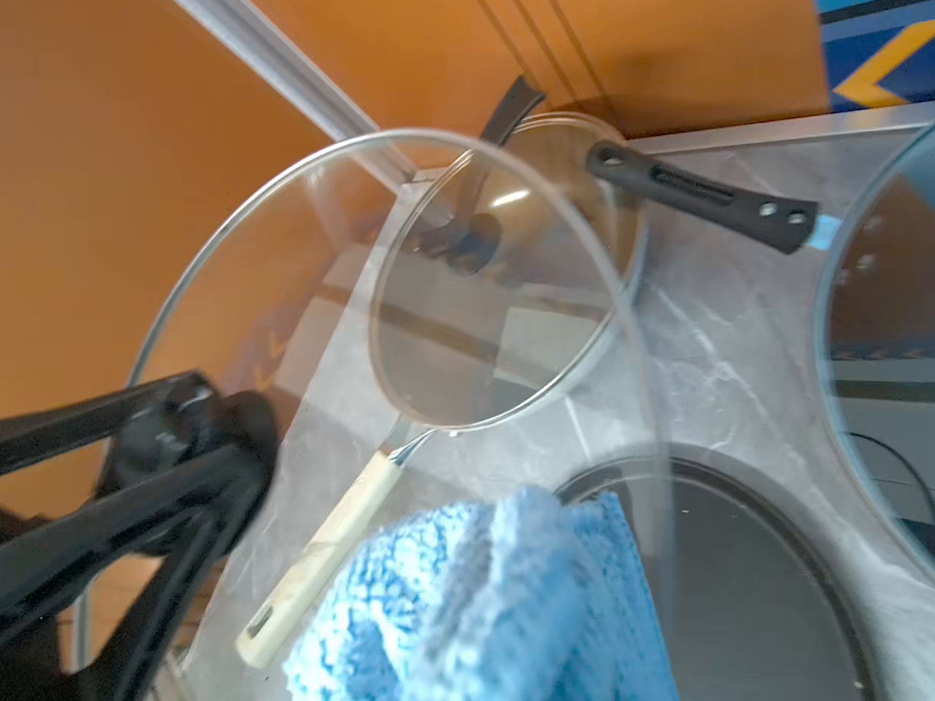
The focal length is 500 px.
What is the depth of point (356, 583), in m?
0.093
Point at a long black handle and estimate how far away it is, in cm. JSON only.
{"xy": [776, 220], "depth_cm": 32.5}
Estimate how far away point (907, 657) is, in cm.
27.5
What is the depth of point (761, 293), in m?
0.403
